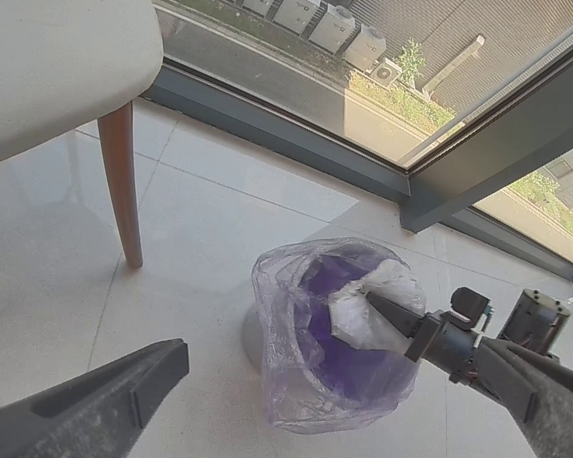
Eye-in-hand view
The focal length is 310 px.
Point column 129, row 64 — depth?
6.2 inches
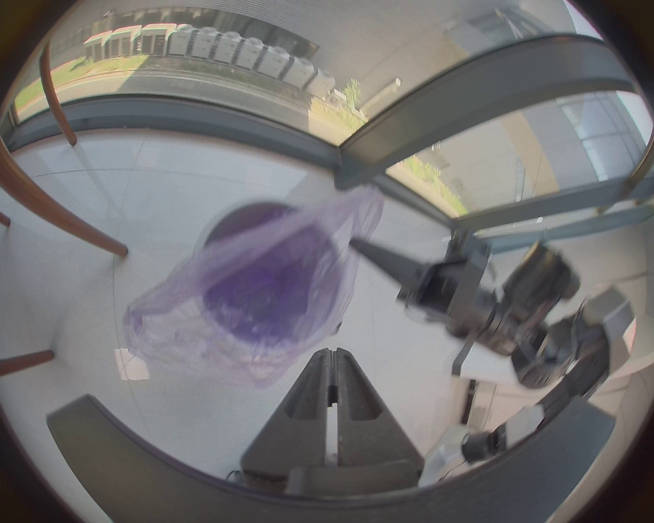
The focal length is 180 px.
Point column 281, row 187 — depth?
20.0 inches
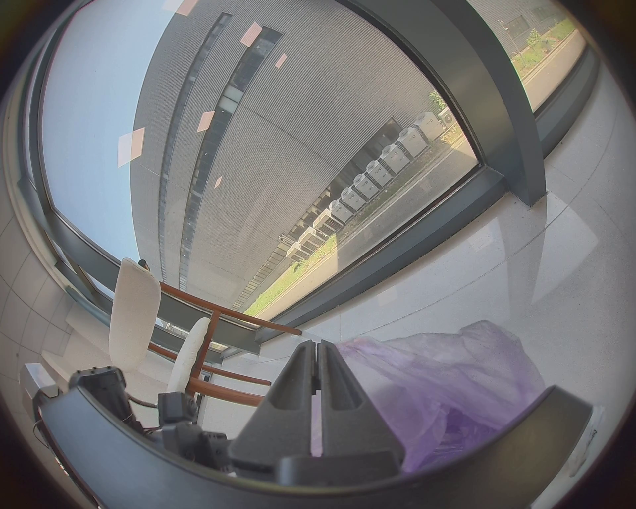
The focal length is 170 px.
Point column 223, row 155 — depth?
14.9 inches
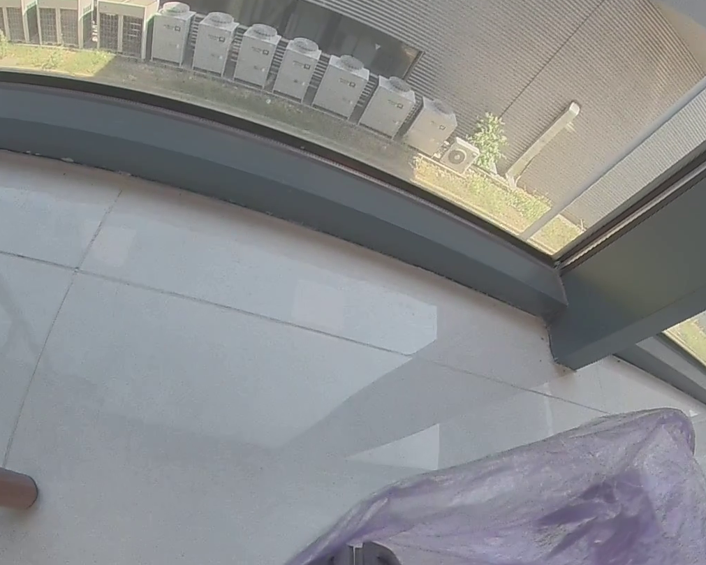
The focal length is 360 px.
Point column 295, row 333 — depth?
14.2 inches
